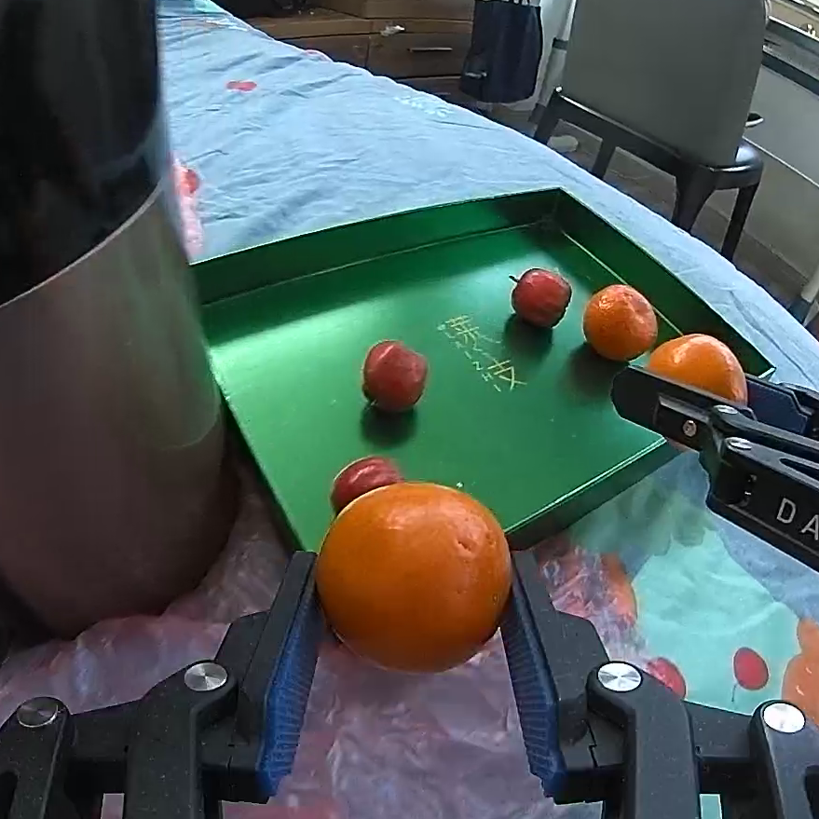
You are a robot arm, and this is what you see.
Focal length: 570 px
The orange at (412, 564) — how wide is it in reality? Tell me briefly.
The orange at (412, 564): about 36 mm.
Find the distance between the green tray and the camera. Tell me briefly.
Close to 292 mm.
